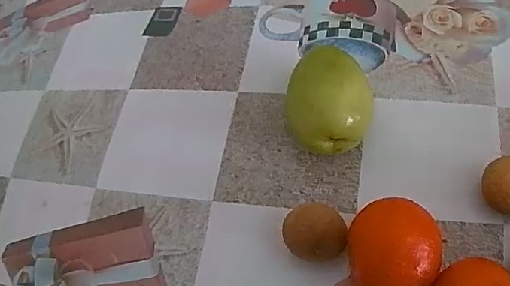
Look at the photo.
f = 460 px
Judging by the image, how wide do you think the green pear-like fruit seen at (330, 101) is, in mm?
About 38 mm across.
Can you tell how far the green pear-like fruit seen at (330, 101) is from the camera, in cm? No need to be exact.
Its depth is about 19 cm.
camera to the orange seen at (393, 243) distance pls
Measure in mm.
Roughly 160 mm from the viewpoint.
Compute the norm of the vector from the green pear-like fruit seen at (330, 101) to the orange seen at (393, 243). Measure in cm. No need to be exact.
Best guess: 7 cm.
